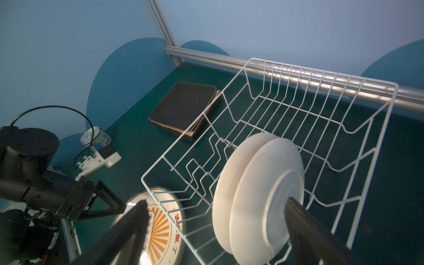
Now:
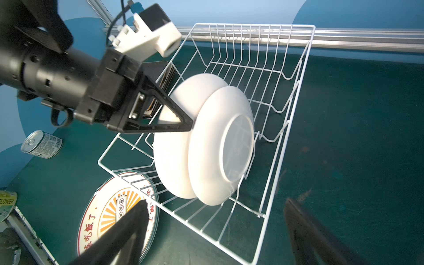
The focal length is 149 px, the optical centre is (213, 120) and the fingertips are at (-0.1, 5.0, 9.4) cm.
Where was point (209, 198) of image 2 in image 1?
[246, 260]
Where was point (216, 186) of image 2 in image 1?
[256, 249]
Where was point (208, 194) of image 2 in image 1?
[245, 256]
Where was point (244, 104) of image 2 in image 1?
[296, 156]
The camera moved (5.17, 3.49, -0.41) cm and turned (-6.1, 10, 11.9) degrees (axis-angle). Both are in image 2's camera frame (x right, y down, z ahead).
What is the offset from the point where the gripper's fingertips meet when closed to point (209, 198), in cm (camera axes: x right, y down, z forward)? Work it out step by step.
In image 1: (246, 260)
Lens distortion: small
Corrected for the turn = (246, 260) rotated by (6.1, -10, -11.9) degrees = (241, 223)
Shift in x = 241 − 209 = 32 px
Pixels from centre = 241 − 213 = 28 px
Depth = (focal length × move right − pixels from centre × move ahead) ÷ shift = (149 × 5.17 − 28 × (-0.41)) ÷ 32 = (770.33 − (-11.48)) ÷ 32 = 781.81 ÷ 32 = 24.4 cm
Right of the camera ≈ -0.5 cm
Down from the camera ≈ 12.0 cm
Offset = (right, down, depth) − fingertips = (-0.5, 12.0, 24.4) − (-0.1, 5.0, 9.4) = (-0.4, 7.0, 15.0) cm
If I closed now, would that point be between the fingertips? no
